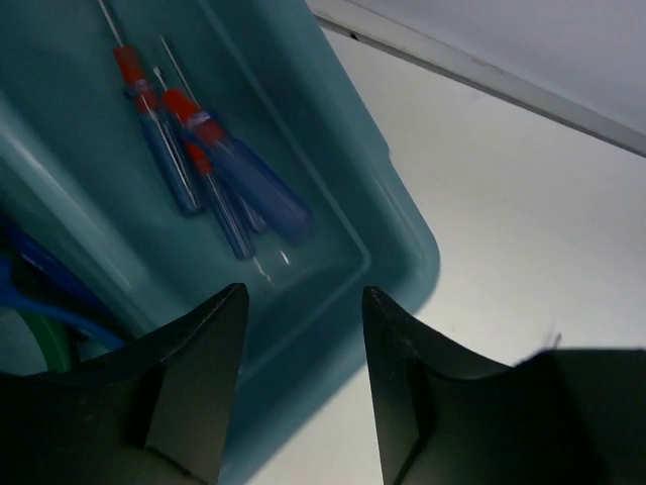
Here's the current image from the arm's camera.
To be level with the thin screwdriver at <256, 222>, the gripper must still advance 8.9 cm.
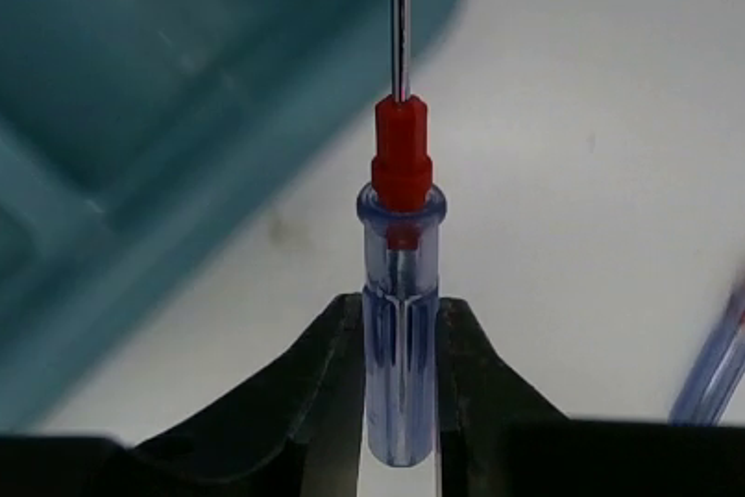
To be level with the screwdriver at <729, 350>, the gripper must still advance 9.8 cm.
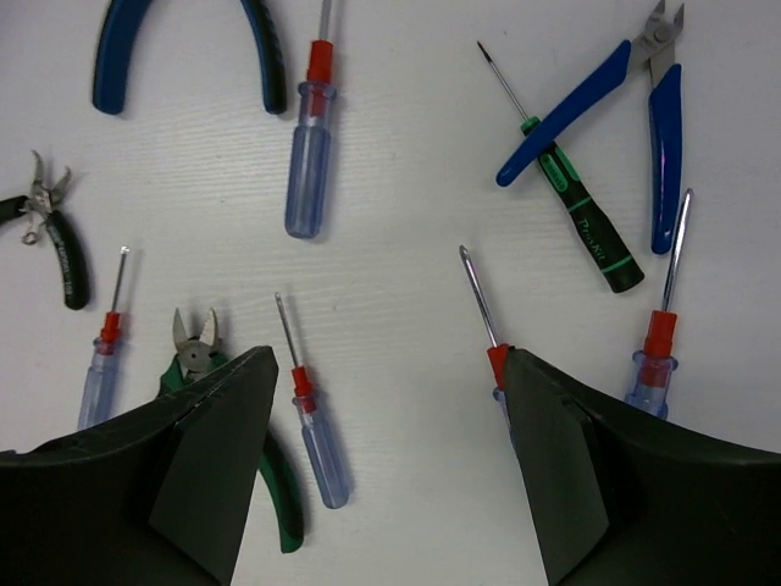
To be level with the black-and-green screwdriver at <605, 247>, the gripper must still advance 8.6 cm.
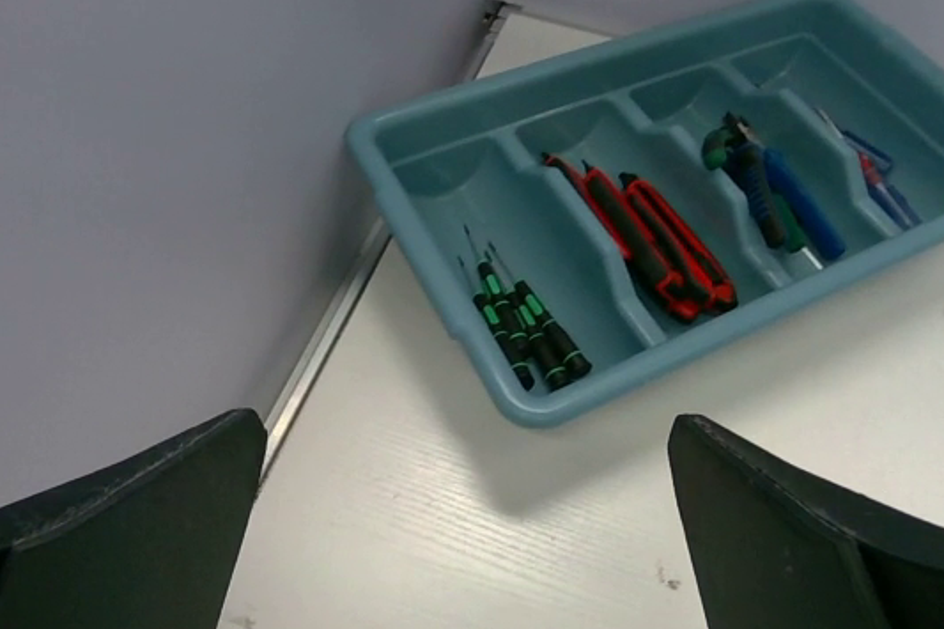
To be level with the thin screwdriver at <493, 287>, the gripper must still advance 30.3 cm.
